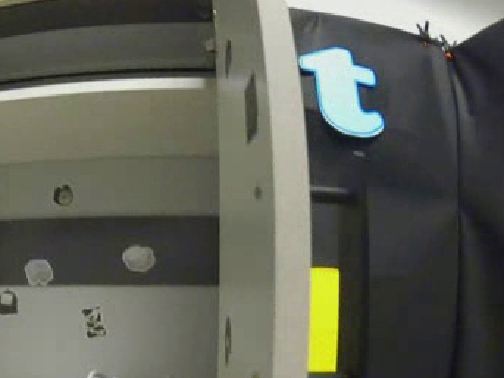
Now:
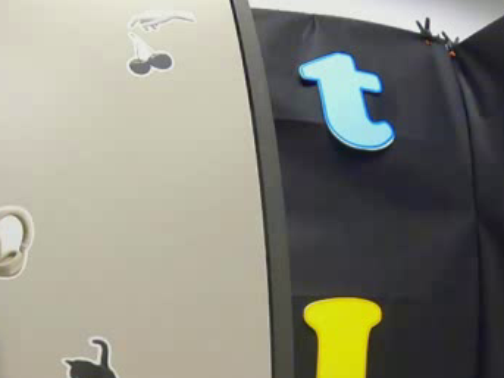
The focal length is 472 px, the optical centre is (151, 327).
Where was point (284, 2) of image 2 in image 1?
out of view
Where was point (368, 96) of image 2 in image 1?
[362, 88]
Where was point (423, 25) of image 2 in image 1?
[423, 28]
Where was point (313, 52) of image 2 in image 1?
[314, 45]
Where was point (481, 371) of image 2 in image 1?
[458, 350]
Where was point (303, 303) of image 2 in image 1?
hidden
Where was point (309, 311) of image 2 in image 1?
hidden
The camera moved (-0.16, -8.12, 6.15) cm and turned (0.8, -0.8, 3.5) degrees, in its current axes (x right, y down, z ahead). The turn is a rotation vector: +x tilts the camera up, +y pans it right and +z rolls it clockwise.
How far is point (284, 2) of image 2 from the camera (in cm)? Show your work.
In image 1: out of view, so can't triangulate
Estimated depth ≈ 90.5 cm
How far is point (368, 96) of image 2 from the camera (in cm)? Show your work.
In image 1: (362, 88)
Lens distortion: too large to triangulate
Estimated depth ≈ 87.4 cm
